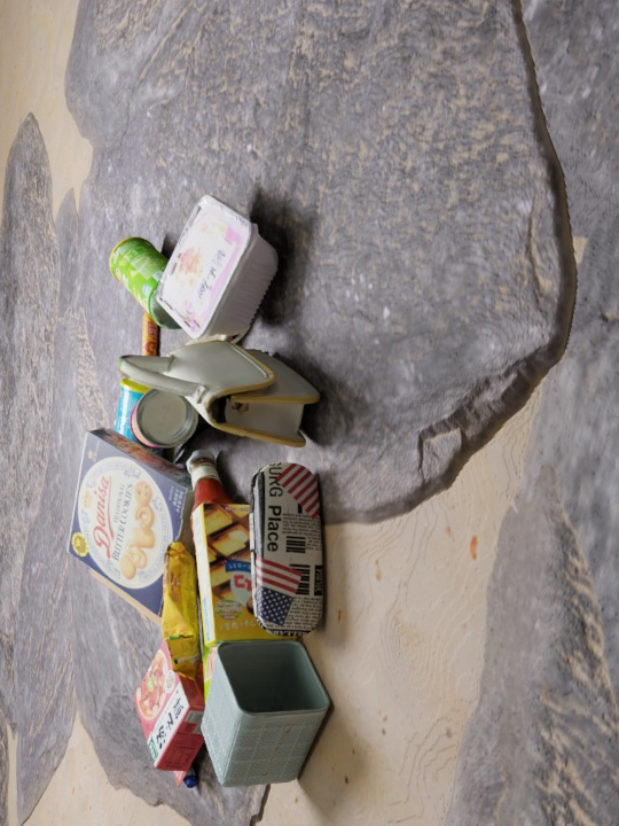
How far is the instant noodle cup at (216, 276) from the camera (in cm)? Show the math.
Edges: (247, 218), (189, 337)
Real span across the view: about 14.5 cm
Span in the image = sqrt((247 - 189)^2 + (337 - 218)^2) = 132 px
Focal length: about 1050 px
Distance = focal length * real span / span in the image = 1050 * 14.5 / 132 = 115.3 cm
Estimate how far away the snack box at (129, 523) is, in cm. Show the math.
Edges: (91, 430), (158, 616)
Real span across the view: about 24.8 cm
Span in the image = sqrt((158 - 91)^2 + (616 - 430)^2) = 198 px
Distance = focal length * real span / span in the image = 1050 * 24.8 / 198 = 131.5 cm
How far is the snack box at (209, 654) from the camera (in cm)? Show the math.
Edges: (205, 610), (204, 697)
Real span across the view: about 9.2 cm
Span in the image = sqrt((205 - 204)^2 + (697 - 610)^2) = 87 px
Distance = focal length * real span / span in the image = 1050 * 9.2 / 87 = 111.0 cm
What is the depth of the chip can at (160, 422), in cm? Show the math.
Edges: (129, 420), (199, 420)
Real span across the view: about 8.2 cm
Span in the image = 199 - 129 = 70 px
Distance = focal length * real span / span in the image = 1050 * 8.2 / 70 = 123.0 cm
